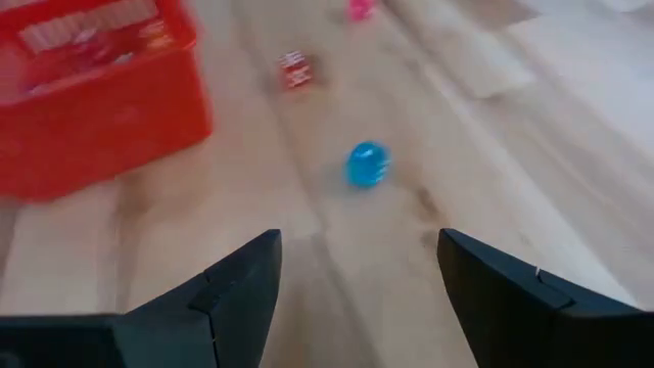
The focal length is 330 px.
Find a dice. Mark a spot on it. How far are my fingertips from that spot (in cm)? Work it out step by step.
Where the fingertips would meet: pixel (366, 240), depth ~ 10.9 cm
Dice: pixel (367, 163), depth ~ 14.1 cm
Forward = object depth - fingertip depth = 14.1 - 10.9 = 3.2 cm
Right of the fingertips ~ 0.4 cm
Down from the fingertips ~ -2.7 cm
Distance = sqrt(forward**2 + right**2 + down**2) = sqrt(3.2**2 + 0.4**2 + (-2.7)**2) = 4.2 cm
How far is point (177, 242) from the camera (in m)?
0.14
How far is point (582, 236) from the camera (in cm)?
13.0
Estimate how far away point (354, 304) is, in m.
0.12
